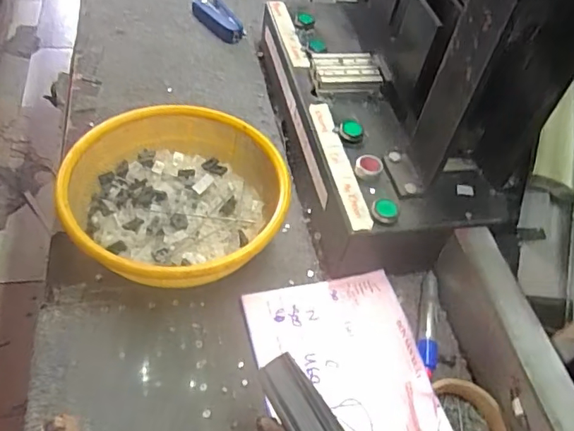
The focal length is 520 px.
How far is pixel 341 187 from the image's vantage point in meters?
0.55

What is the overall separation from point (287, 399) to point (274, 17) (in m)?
0.54

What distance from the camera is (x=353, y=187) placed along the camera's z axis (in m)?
0.55

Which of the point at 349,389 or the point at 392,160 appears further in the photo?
the point at 392,160

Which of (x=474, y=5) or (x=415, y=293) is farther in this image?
(x=415, y=293)

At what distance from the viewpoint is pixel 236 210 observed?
58.4 centimetres

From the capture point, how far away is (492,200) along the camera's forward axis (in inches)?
22.55

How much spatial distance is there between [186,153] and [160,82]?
0.560 ft

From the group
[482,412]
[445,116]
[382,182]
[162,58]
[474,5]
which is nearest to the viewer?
[474,5]

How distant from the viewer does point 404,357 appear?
507 mm

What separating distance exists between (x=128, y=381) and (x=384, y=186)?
12.72 inches

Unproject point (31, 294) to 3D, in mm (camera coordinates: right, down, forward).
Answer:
(-728, 226, 1455)

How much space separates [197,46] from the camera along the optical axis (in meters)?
0.81

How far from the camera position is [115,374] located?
0.47m

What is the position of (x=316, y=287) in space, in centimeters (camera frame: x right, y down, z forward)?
(3.1, 7.7, 55.4)

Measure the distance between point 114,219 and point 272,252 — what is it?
0.577 ft

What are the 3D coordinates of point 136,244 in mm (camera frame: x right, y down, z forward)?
(-156, 30, 533)

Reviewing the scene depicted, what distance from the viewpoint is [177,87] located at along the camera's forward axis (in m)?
0.74

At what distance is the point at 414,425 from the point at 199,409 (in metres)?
0.19

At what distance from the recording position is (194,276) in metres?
0.47

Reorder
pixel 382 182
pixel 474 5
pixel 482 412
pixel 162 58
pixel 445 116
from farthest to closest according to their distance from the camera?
pixel 162 58 → pixel 445 116 → pixel 382 182 → pixel 482 412 → pixel 474 5

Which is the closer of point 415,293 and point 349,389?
point 349,389

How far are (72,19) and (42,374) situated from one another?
2402 millimetres
